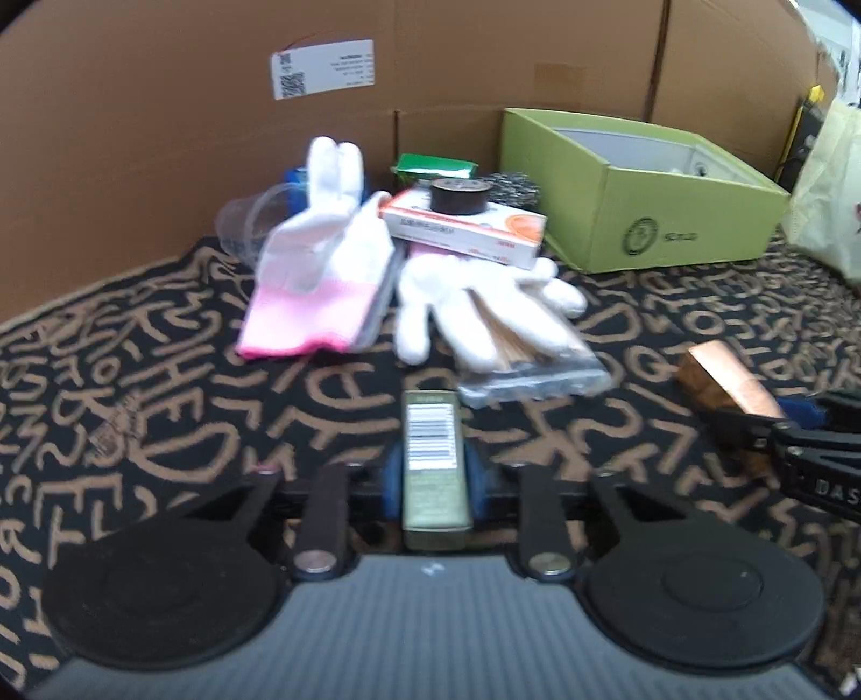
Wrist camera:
width across the white barcode label at pixel (431, 441): 16 millimeters
depth at the white barcode label at pixel (431, 441): 130 millimeters
